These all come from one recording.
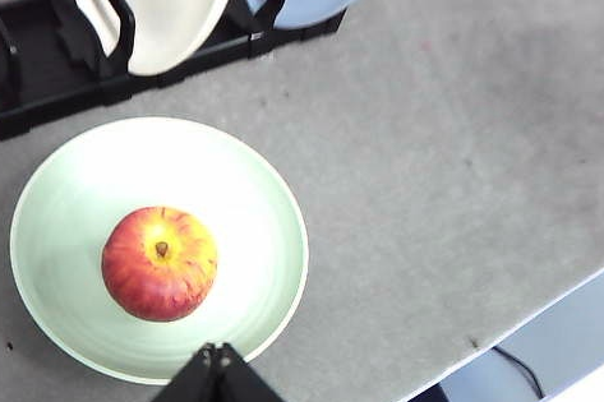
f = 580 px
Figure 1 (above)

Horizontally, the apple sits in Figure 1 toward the left.
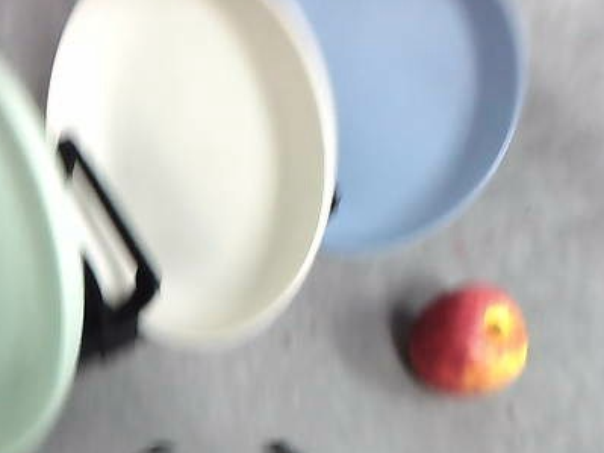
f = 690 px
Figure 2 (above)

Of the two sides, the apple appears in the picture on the right.
